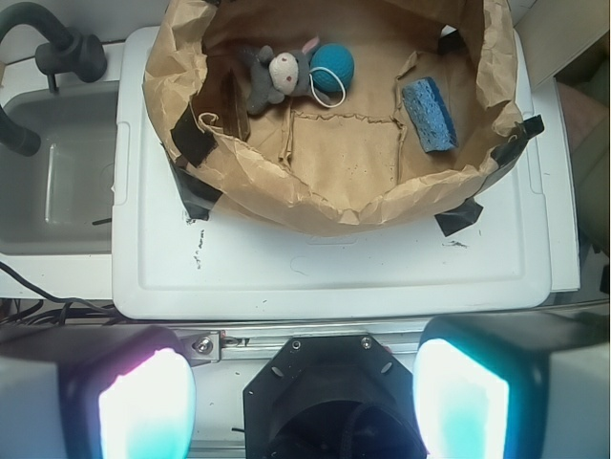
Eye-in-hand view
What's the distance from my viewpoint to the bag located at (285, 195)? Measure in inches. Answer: 6.6 in
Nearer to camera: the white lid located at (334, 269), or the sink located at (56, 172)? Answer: the white lid
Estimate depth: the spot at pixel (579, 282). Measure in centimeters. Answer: 28.8 cm
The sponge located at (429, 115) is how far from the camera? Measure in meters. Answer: 0.272 m
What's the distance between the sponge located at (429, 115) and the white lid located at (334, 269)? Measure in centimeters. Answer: 16.0 cm
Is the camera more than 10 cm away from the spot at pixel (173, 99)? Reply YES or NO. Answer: YES
